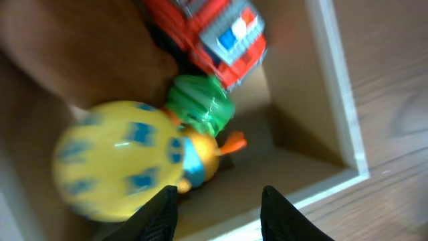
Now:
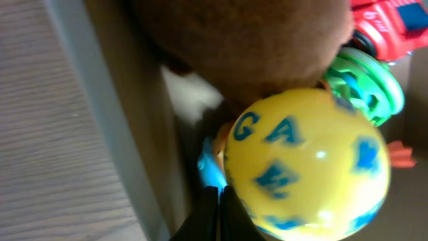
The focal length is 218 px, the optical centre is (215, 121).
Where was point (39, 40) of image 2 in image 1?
out of view
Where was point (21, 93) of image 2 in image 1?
out of view
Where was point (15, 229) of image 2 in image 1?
out of view
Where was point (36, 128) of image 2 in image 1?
out of view
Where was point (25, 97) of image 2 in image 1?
out of view
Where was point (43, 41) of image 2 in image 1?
out of view
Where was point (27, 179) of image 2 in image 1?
out of view
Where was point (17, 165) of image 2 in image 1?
out of view
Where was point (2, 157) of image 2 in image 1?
out of view
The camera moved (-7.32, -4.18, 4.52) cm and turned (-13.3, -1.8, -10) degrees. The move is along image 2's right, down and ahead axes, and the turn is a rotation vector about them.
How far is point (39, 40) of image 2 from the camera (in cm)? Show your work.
In image 1: out of view, so can't triangulate
Estimated depth: about 13.0 cm
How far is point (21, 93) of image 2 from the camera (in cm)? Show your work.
In image 1: out of view, so can't triangulate
Estimated depth: about 13.9 cm
